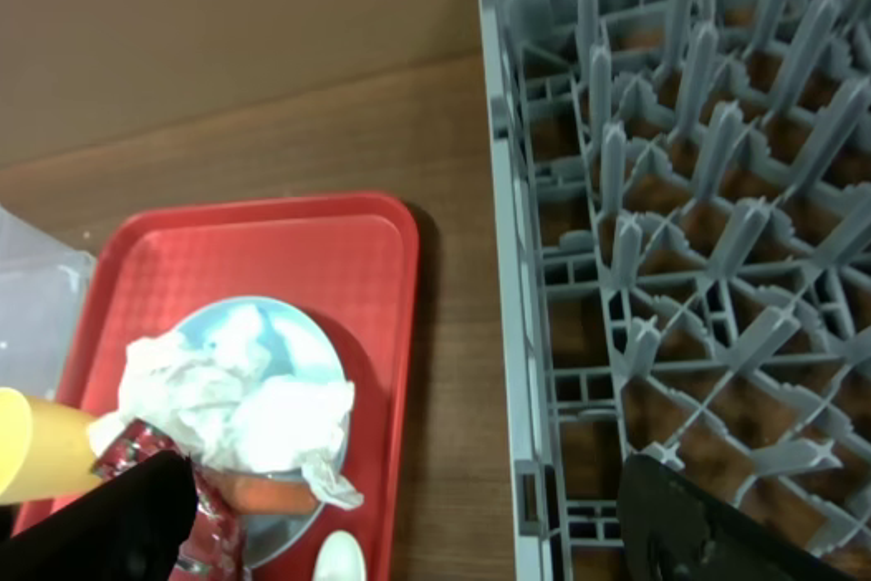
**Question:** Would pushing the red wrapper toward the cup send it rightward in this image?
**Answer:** no

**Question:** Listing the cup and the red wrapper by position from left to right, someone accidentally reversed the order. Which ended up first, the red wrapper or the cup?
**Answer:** the red wrapper

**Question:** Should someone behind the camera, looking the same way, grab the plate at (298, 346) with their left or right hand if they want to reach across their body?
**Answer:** right

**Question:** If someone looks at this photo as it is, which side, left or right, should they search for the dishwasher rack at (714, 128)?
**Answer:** right

